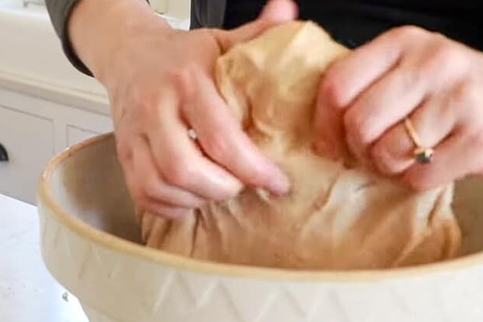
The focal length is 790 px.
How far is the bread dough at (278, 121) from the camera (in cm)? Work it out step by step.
Edges: (141, 222), (458, 222)
Real span ≈ 16.5 cm
Apparent span = 458 − 141 = 317 px
Distance from the camera = focal length × real span / apparent span = 790 × 16.5 / 317 = 41.1 cm
